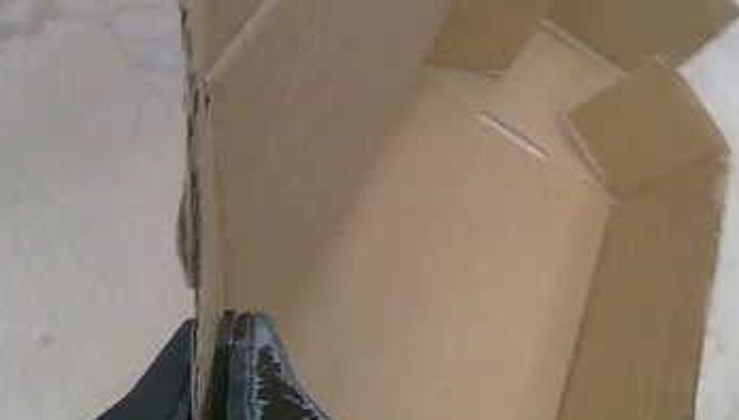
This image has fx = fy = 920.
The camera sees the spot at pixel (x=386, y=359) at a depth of eleven inches.
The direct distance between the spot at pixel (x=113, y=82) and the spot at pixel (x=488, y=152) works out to five inches.
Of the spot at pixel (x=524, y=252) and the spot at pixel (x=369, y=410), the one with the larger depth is the spot at pixel (x=524, y=252).
